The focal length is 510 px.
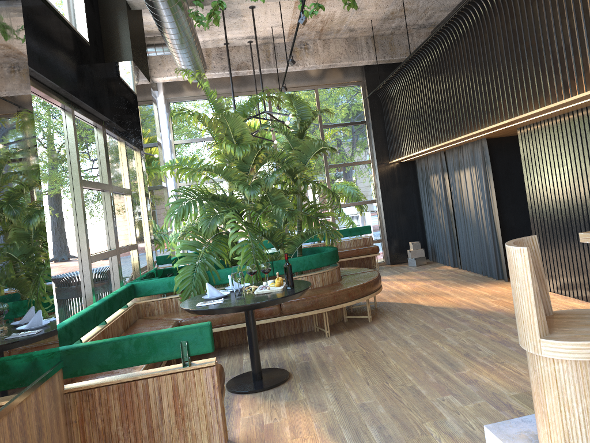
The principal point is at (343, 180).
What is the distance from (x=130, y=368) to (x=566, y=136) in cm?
466

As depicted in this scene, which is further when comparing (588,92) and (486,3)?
(486,3)

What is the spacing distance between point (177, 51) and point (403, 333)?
14.0ft

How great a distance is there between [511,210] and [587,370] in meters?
5.47

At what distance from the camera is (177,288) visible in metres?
5.54

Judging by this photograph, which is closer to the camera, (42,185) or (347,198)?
(42,185)

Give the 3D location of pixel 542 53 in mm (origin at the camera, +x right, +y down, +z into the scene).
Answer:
(1911, -1223, 4925)

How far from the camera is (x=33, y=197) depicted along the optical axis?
262cm

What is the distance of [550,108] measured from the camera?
4871 millimetres

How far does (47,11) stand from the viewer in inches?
159

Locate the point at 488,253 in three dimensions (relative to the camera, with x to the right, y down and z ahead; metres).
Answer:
(2.13, 1.07, 7.50)

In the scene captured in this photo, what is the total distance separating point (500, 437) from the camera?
257cm

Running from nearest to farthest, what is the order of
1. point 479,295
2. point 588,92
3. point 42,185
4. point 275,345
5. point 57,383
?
point 57,383 < point 42,185 < point 588,92 < point 275,345 < point 479,295

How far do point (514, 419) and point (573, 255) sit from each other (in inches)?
131

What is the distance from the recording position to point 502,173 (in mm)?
7442

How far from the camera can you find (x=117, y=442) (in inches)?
107

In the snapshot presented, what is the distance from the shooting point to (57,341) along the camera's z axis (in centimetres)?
270

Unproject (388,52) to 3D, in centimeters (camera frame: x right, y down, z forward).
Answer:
(84, -245, 981)

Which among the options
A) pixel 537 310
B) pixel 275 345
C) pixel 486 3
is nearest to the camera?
pixel 537 310

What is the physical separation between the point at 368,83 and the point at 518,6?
5.39 metres

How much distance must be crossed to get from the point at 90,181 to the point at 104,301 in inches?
47.4

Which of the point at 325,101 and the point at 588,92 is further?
the point at 325,101

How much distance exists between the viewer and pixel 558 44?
462 centimetres
